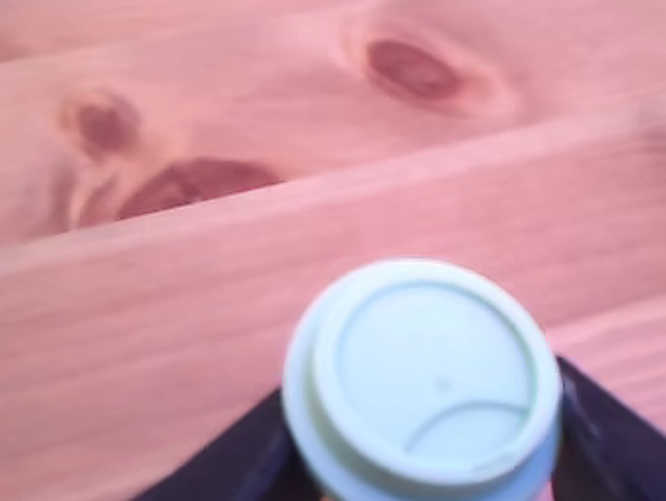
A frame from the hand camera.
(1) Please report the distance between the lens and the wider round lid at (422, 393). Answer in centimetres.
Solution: 10.2 centimetres
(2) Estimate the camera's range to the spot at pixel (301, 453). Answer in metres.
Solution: 0.103 metres
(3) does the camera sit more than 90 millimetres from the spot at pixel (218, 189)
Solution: Yes
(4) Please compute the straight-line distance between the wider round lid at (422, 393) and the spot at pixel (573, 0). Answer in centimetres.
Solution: 14.4 centimetres
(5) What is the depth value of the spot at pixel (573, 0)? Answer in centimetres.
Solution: 21.2 centimetres
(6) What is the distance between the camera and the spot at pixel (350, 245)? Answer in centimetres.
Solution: 17.1 centimetres
